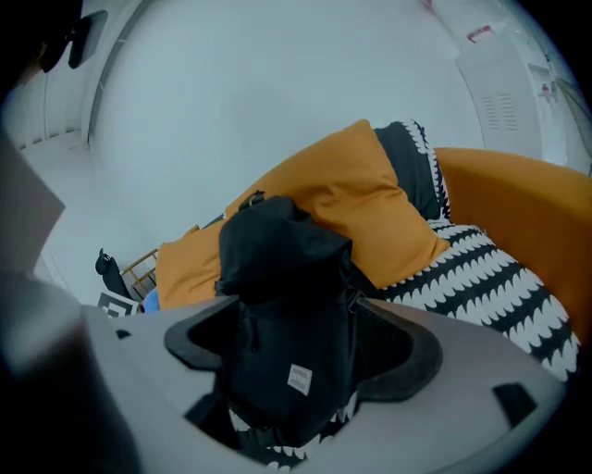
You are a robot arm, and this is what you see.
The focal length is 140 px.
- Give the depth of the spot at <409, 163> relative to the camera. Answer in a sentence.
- Looking through the camera, the spot at <409, 163> is about 269 mm away.
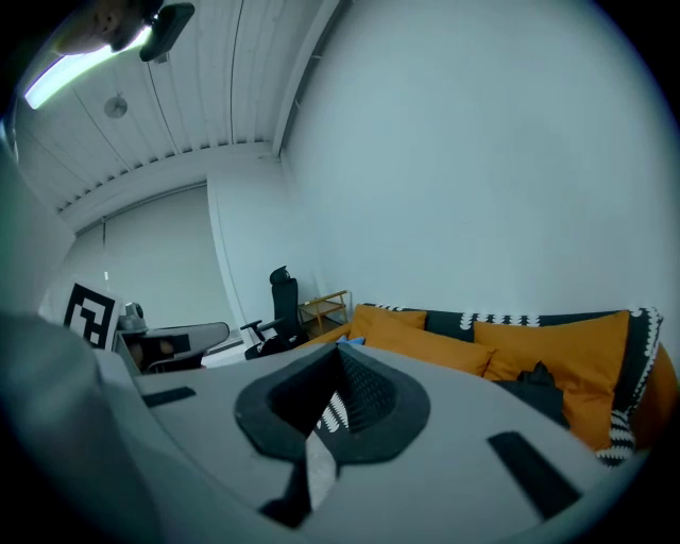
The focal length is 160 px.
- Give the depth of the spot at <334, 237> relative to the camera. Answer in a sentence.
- Looking through the camera, the spot at <334, 237> is about 1337 mm away.
